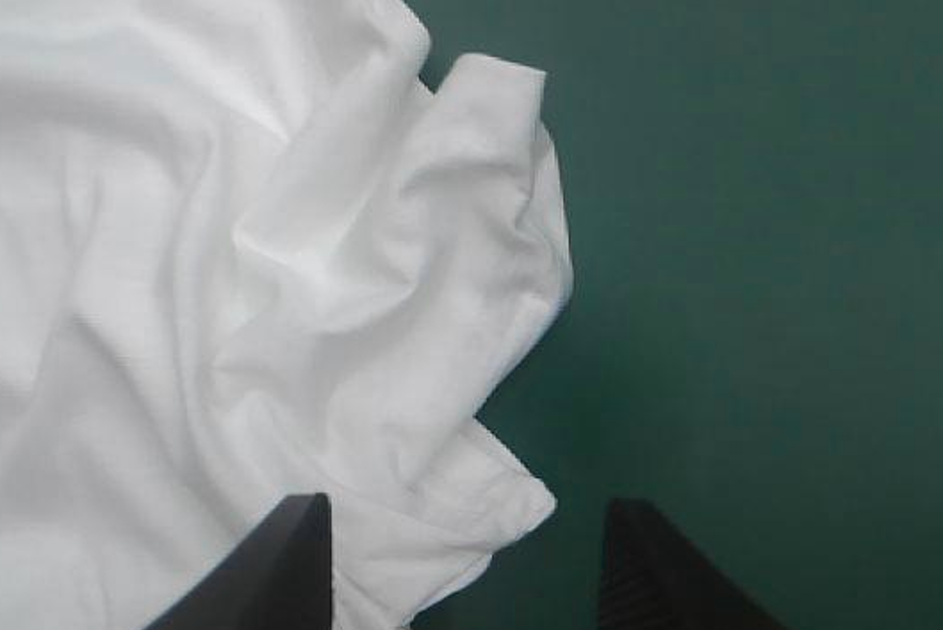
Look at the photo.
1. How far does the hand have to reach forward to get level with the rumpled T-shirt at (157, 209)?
0.189 m
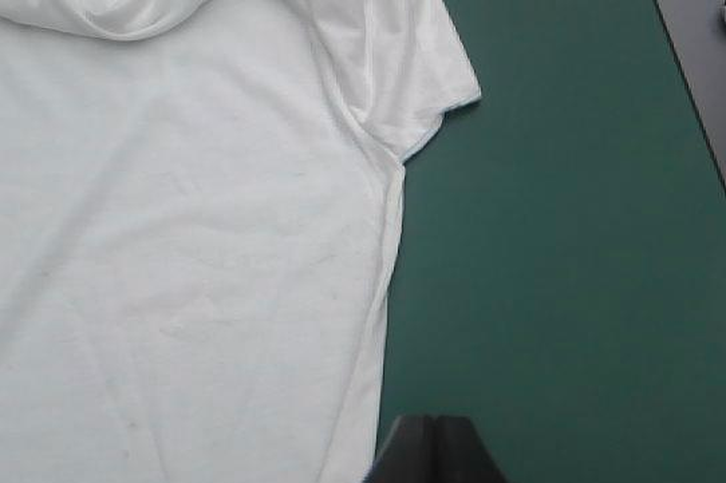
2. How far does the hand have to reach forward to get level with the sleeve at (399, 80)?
0.307 m
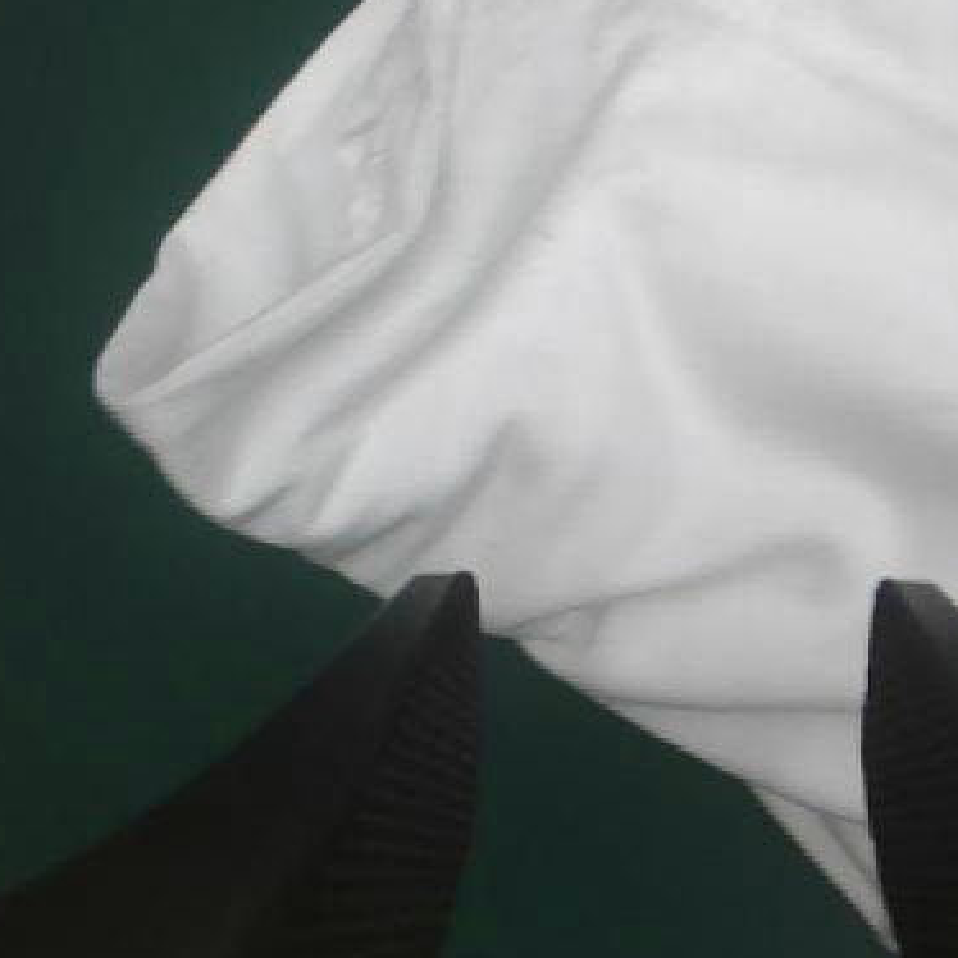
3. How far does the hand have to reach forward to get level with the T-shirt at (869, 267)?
0.117 m
